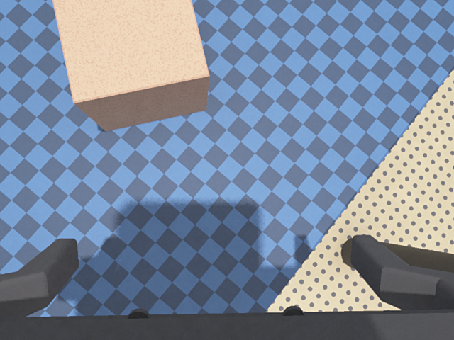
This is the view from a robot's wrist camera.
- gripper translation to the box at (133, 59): left: 2 in, up: 3 in and forward: 3 in
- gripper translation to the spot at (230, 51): right: 0 in, up: 3 in and forward: 6 in
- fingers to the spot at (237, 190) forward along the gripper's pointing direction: 4 in
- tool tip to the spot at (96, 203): 5 in
